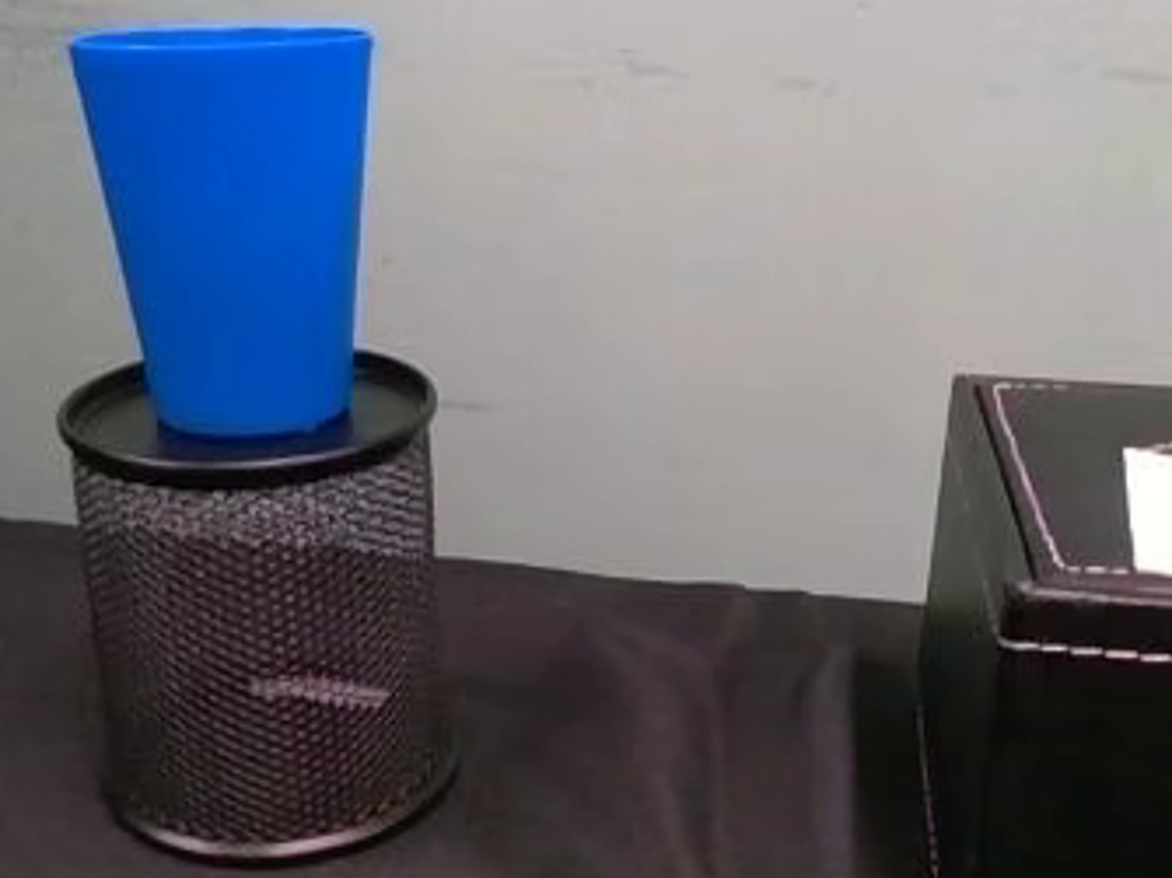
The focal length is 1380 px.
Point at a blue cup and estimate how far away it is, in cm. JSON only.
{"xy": [222, 127], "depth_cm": 26.5}
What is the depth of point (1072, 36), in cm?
64.6
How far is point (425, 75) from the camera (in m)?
0.71
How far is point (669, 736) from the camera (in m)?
0.36
